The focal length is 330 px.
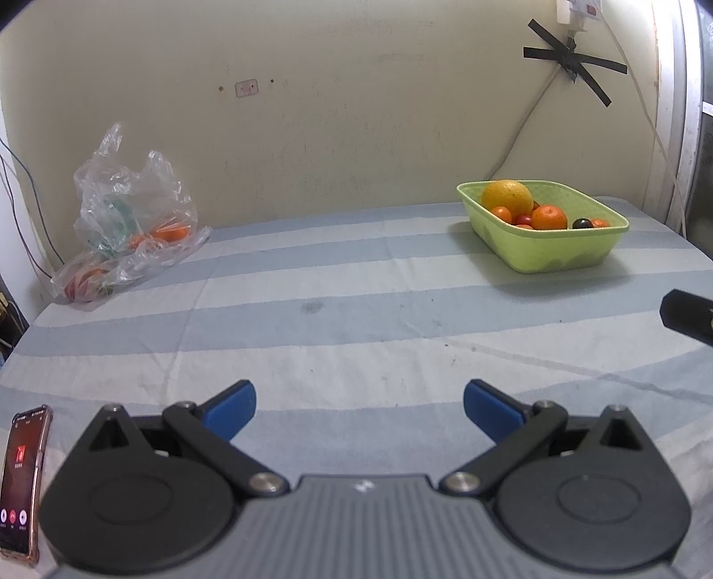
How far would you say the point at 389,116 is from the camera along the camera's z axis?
1.395 ft

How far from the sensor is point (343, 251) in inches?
15.03

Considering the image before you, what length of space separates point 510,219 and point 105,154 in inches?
22.76

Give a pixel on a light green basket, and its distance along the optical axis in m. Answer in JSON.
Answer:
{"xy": [556, 254], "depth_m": 0.281}

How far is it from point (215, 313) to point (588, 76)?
65.7cm

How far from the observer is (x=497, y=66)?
371mm

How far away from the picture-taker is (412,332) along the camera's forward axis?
0.260 m

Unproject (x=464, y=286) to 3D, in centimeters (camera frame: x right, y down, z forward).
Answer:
(9.5, -1.8, 30.2)

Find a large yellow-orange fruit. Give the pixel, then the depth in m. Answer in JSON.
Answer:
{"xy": [507, 197], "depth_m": 0.343}

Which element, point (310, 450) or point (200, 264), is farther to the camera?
point (200, 264)

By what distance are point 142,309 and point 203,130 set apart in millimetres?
283

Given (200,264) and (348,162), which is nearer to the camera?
(200,264)

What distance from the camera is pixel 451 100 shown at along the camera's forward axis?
16.16 inches

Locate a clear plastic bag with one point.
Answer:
(133, 222)

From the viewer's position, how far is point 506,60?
36.4cm

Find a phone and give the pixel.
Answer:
(22,485)

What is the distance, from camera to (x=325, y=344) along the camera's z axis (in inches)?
10.27

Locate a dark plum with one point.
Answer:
[580, 223]

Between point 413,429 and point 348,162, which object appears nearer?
point 413,429

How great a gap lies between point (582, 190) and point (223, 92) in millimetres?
633

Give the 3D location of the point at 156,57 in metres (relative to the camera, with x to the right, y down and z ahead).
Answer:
(-0.316, -0.379, 0.322)

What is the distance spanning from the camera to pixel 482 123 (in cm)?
43.1
